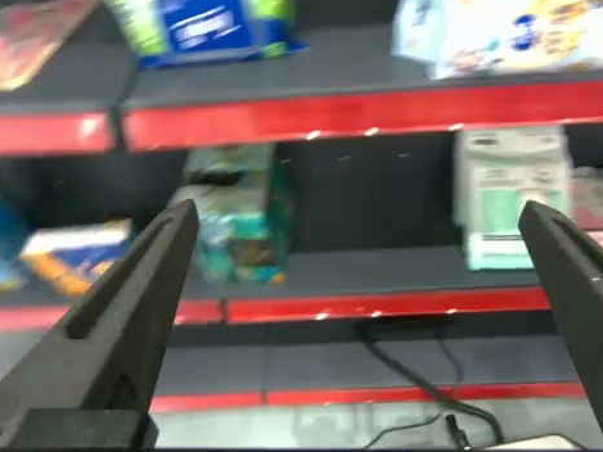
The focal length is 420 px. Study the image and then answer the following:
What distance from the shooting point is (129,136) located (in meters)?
0.45

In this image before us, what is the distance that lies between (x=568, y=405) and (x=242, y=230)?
0.94 meters

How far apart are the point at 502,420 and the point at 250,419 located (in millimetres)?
617

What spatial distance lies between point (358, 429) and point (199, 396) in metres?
0.39

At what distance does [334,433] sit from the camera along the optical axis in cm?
102.2

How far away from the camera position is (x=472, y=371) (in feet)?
3.16

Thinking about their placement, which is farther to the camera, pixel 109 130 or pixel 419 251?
pixel 419 251

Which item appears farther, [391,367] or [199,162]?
[391,367]

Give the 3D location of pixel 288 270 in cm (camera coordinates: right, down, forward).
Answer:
(-2.1, 7.9, 74.9)

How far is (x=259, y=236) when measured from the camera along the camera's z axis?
63.2cm

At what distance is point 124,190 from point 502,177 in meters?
0.71

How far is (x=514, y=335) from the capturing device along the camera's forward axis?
1004mm

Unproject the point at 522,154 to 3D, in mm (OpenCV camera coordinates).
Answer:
(381, -123, 700)

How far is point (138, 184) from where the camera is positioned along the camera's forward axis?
0.84 m

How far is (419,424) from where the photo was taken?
101.5cm

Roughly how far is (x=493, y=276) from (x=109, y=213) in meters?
0.74

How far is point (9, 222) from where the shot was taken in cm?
74.1

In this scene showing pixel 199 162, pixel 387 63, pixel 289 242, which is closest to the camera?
pixel 387 63

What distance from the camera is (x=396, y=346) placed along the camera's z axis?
0.99 meters

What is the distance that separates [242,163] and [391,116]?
29.7 cm

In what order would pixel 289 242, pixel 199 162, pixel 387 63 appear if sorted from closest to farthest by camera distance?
pixel 387 63, pixel 199 162, pixel 289 242

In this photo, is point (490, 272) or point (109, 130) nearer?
point (109, 130)

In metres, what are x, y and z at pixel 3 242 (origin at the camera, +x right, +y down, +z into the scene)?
(-0.489, 0.027, 0.722)
